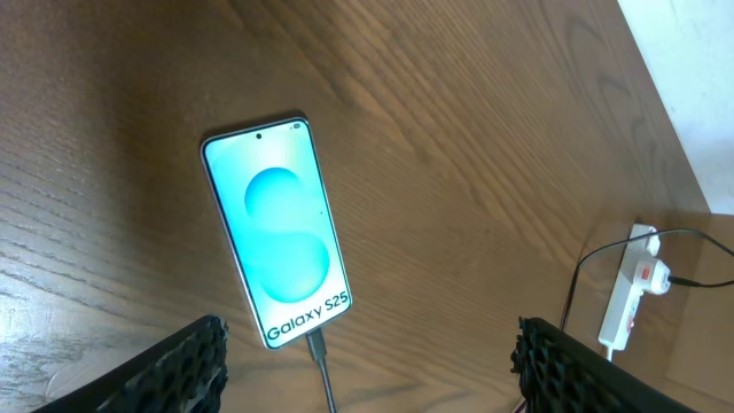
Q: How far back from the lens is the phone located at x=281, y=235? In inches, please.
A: 9.5 in
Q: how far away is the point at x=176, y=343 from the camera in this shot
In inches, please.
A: 3.0 in
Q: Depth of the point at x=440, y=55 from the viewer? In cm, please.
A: 31.4 cm
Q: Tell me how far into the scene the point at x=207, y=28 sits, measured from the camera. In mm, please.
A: 208 mm
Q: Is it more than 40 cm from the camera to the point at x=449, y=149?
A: no
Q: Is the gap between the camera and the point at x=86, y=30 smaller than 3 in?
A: no
